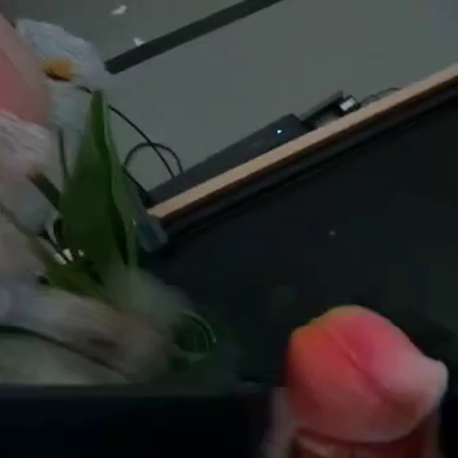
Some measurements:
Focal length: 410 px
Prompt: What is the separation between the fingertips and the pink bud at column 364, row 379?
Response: 35 mm

